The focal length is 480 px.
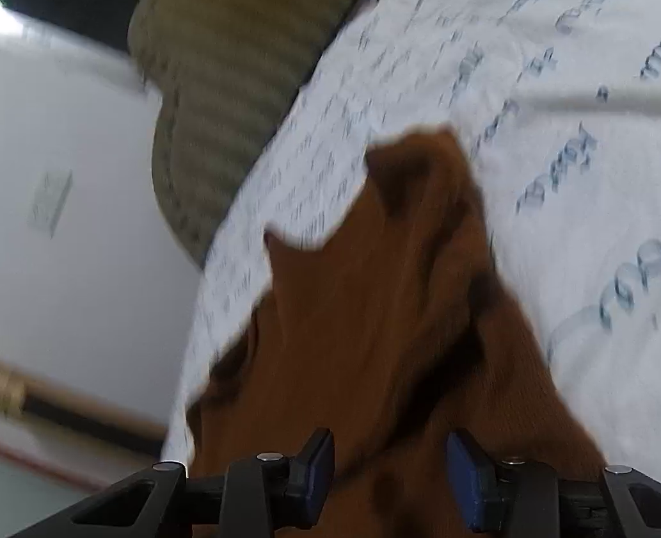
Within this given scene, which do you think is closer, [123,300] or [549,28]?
[549,28]

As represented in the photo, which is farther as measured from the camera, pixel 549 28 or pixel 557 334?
pixel 549 28

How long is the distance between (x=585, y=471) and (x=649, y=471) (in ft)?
0.056

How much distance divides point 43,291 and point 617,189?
4.527 feet

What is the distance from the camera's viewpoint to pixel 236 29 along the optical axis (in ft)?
4.051

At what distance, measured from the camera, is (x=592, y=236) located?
0.127 meters

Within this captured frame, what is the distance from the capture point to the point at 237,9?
1.229 metres

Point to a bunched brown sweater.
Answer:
(414, 309)

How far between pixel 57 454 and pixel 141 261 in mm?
637

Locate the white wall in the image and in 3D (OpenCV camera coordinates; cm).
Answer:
(11, 155), at (-90.8, -34.6, 112.3)

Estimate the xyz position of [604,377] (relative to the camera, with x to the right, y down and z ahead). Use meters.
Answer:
(0.068, 0.026, 0.104)

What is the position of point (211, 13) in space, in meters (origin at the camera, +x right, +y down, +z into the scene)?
(-0.354, -0.727, 1.210)

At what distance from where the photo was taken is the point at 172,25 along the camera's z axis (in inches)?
46.62

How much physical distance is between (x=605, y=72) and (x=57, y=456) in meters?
1.540

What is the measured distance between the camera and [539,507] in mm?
69

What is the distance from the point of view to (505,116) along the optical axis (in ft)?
0.650

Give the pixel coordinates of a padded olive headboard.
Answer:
(228, 20)

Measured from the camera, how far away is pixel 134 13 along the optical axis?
1159 millimetres

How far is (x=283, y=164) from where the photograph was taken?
0.654 metres

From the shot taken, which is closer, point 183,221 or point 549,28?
point 549,28
